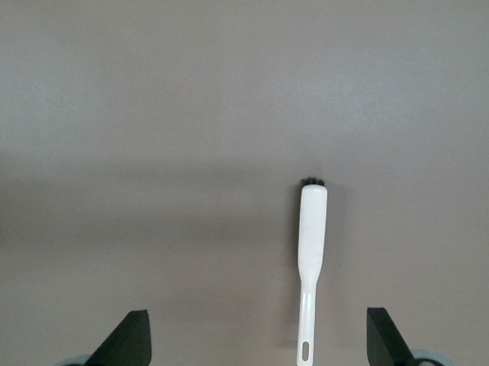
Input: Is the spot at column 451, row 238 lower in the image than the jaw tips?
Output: No.
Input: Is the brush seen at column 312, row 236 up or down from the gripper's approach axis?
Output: Go down.
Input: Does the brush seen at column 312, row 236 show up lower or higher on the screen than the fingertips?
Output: The brush seen at column 312, row 236 is higher in the frame.
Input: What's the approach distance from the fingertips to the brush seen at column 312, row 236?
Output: About 38 cm, forward only.
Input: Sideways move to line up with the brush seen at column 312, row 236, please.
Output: From here, 6 cm to the right.
